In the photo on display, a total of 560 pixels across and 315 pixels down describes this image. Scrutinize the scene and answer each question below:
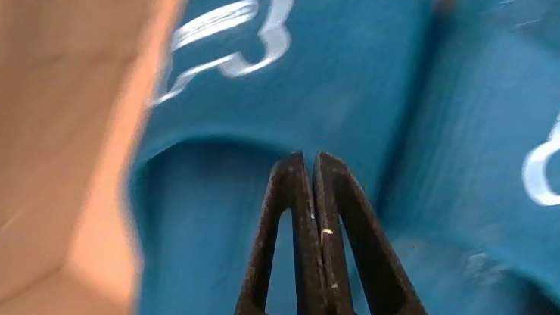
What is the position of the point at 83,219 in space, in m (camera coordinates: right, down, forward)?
(-0.112, 0.035, 0.273)

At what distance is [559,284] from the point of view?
0.15m

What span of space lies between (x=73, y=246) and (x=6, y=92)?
0.388 ft

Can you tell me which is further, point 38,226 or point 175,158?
point 38,226

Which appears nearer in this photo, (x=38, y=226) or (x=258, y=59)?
(x=258, y=59)

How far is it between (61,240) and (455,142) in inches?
8.41

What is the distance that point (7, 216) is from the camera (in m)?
0.22

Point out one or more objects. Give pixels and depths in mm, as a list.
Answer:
- slippers [275, 60]: 156 mm

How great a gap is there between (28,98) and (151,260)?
0.09 meters

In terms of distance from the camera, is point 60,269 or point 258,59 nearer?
point 258,59

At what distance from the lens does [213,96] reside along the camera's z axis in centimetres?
15.3

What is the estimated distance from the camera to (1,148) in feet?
0.65

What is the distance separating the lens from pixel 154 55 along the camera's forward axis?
25.5 centimetres

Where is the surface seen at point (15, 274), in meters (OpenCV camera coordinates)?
(-0.134, 0.059, 0.240)

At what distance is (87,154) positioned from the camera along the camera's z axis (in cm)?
25.4

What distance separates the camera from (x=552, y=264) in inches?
5.95

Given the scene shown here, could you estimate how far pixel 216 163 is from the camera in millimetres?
158

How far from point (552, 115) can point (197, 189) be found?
4.47 inches
